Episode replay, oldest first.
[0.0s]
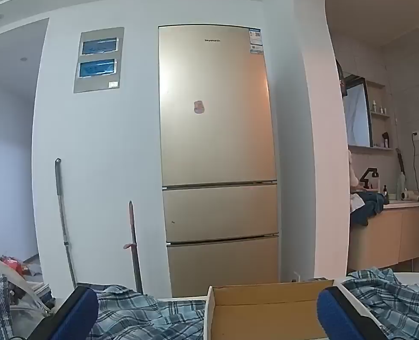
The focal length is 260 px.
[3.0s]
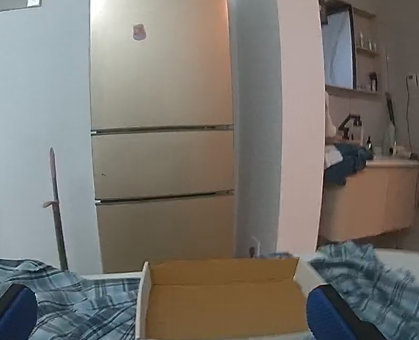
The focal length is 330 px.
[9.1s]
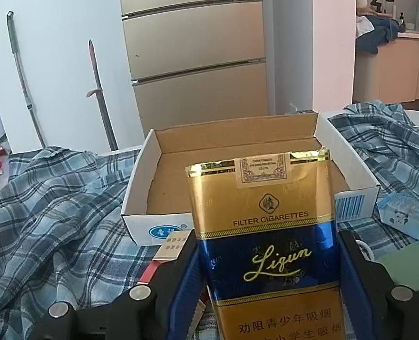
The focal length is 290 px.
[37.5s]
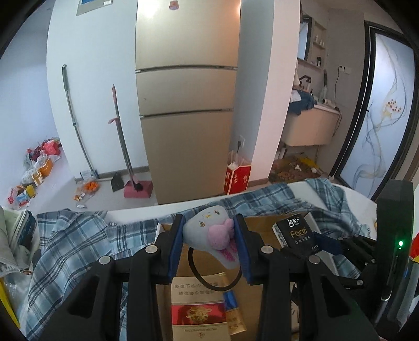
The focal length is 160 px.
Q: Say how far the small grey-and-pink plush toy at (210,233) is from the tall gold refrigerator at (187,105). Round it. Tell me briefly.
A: My estimate is 0.8 meters.
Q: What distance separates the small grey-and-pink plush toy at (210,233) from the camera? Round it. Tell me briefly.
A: Roughly 0.1 meters.
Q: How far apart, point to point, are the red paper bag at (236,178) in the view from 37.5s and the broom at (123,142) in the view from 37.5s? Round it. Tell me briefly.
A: About 0.9 meters.
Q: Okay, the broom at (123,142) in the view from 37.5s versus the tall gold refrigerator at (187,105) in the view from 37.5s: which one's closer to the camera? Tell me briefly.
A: The tall gold refrigerator is the nearer one.
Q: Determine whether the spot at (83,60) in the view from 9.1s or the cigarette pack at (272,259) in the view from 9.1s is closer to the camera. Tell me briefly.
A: The cigarette pack at (272,259) in the view from 9.1s is closest.
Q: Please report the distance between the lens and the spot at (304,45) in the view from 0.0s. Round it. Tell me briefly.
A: Somewhere near 1.4 meters.
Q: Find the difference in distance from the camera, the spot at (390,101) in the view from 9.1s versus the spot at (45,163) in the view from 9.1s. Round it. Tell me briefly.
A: 1.0 meters, approximately.
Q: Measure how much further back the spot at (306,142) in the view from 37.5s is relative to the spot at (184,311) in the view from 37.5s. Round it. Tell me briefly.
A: 1.2 meters behind.
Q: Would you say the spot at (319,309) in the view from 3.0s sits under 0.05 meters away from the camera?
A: no
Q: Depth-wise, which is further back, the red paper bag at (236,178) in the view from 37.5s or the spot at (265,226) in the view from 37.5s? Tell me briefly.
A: The red paper bag at (236,178) in the view from 37.5s is the more distant one.
